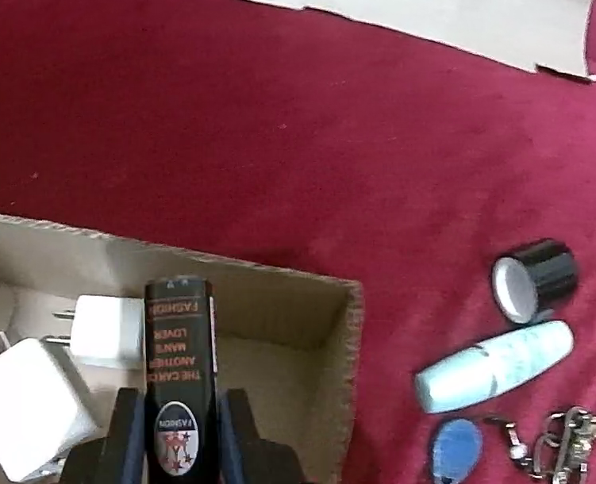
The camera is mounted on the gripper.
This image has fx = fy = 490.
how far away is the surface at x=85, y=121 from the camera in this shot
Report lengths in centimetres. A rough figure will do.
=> 27 cm.
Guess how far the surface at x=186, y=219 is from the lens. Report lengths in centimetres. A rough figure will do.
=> 25 cm.
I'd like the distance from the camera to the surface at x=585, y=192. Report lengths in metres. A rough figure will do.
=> 0.29 m.
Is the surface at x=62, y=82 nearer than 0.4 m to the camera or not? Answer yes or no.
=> Yes.
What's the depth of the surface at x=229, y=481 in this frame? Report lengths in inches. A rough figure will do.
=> 4 in.
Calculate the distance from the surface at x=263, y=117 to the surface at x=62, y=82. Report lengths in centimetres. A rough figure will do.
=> 14 cm.
